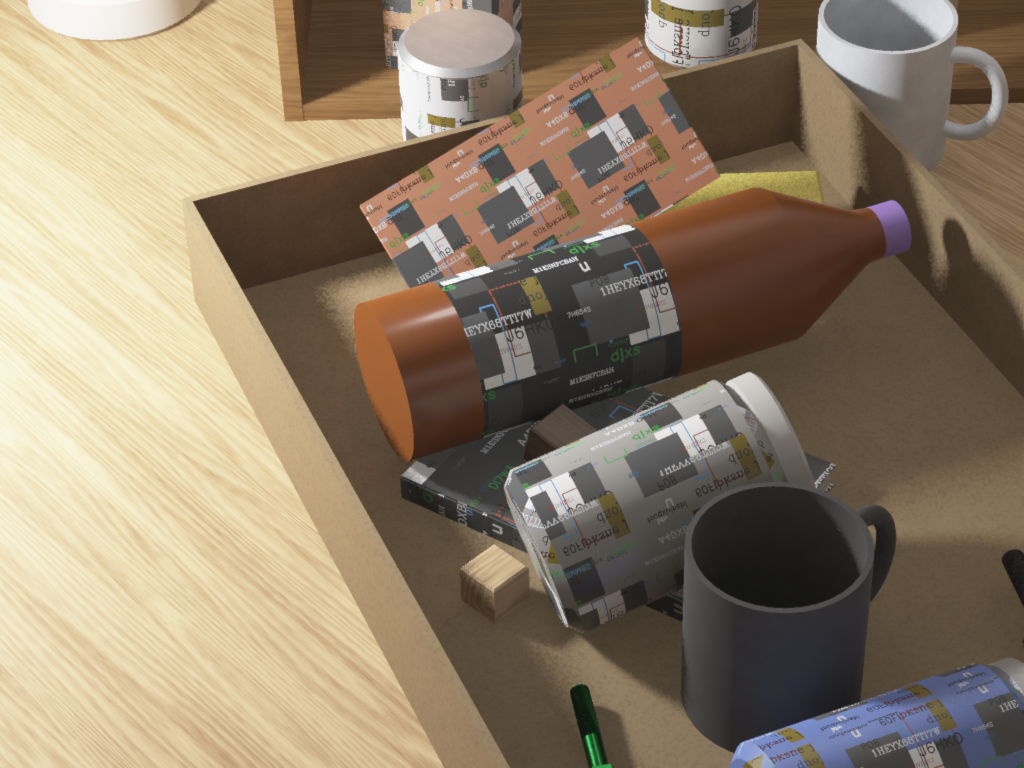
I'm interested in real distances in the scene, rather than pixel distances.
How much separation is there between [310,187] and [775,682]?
0.460 metres

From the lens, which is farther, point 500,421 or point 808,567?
point 500,421

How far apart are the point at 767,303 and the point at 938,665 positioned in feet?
0.734

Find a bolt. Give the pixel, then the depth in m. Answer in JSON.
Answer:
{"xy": [588, 727], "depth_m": 1.224}

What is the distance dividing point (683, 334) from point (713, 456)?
13.5 centimetres

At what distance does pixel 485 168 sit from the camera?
1.427 meters

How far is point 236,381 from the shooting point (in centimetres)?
145.1

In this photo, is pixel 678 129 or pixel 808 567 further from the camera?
pixel 678 129

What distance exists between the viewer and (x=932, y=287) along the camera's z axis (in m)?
1.487

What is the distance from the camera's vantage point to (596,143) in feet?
4.689

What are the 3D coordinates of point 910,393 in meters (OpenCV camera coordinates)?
(0.223, 0.005, 1.424)

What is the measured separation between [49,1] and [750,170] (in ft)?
1.621

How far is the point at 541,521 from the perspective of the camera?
1231 mm

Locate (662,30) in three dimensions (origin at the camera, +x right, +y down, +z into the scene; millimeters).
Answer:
(97, -229, 1648)

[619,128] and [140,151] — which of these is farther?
[140,151]

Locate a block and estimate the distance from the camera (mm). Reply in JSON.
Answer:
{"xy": [495, 584], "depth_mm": 1281}

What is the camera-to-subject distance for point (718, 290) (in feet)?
4.456

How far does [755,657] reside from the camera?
3.863 feet

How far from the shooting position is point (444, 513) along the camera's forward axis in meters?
1.355
